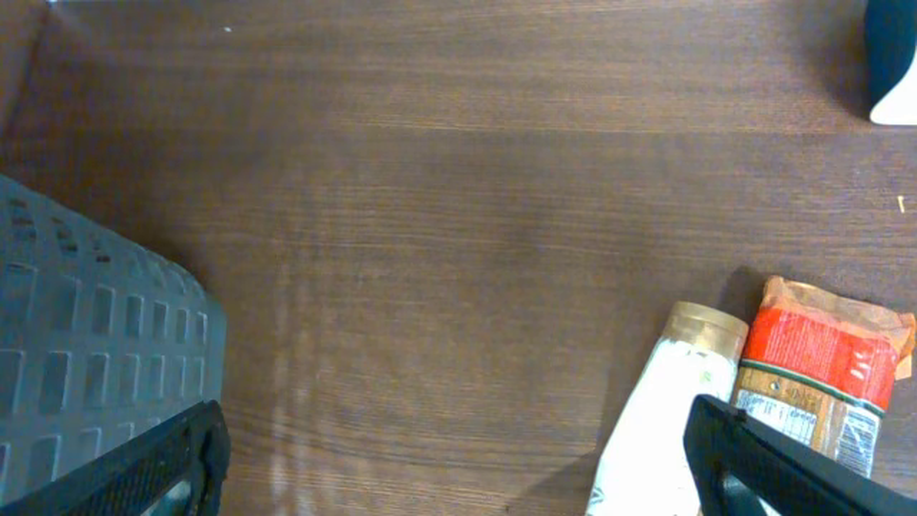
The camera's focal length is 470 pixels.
The grey basket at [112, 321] lies to the gripper's left.
In camera coordinates, the grey basket has a depth of 0.244 m.
